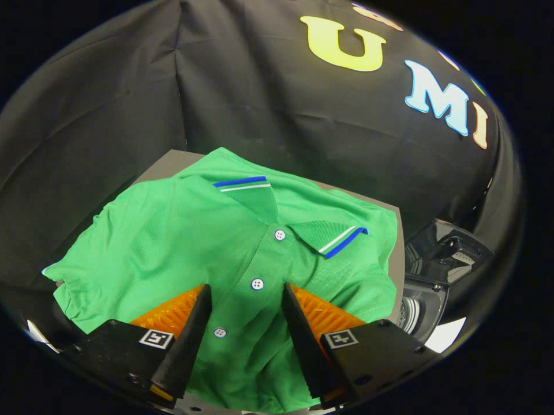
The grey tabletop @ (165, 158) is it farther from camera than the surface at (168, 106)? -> Nope.
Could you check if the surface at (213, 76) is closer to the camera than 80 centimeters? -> Yep.
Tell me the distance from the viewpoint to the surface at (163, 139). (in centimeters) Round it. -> Roughly 59 centimeters.
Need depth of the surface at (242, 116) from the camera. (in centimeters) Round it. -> Roughly 66 centimeters from the viewpoint.
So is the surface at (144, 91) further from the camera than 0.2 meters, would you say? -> Yep.
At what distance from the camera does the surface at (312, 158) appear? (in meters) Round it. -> That's 0.77 meters.
